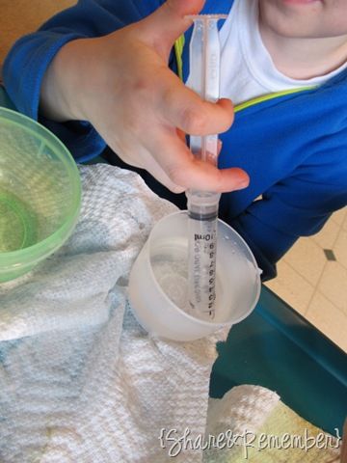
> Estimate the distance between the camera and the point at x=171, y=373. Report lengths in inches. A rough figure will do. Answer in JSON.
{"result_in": 18}
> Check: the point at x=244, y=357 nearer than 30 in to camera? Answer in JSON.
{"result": true}
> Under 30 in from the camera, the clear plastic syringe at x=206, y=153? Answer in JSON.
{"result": true}
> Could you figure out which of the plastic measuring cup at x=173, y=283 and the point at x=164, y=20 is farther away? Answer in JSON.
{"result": "plastic measuring cup at x=173, y=283"}
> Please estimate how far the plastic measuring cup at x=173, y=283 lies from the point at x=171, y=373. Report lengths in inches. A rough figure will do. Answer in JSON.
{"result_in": 2}
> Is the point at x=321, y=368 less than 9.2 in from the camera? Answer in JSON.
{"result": false}
